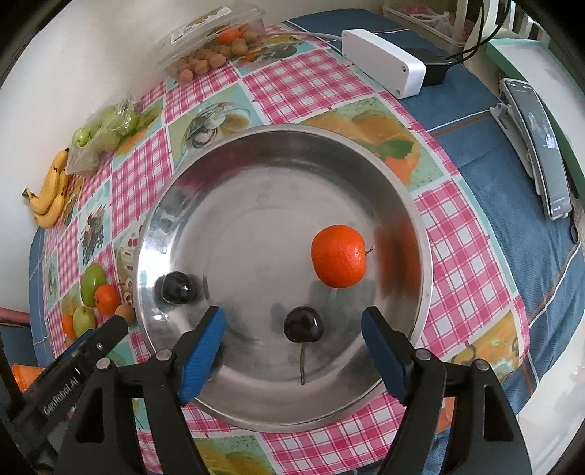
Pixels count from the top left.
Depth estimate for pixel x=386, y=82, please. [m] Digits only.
0.177
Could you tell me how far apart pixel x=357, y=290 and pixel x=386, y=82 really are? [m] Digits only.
0.222
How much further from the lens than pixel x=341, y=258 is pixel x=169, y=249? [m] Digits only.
0.061
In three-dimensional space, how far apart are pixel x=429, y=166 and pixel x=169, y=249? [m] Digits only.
0.248
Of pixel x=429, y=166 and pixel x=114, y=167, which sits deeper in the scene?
pixel x=114, y=167
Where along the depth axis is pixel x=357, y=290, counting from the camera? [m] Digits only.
0.155
